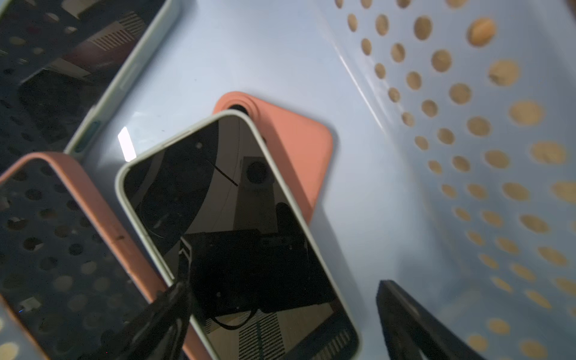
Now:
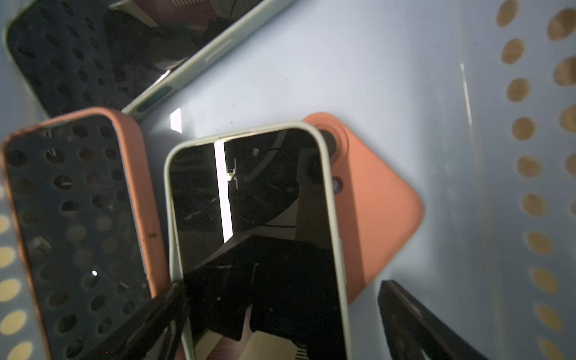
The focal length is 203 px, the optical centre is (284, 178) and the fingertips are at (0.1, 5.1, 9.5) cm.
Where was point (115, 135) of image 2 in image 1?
[59, 179]
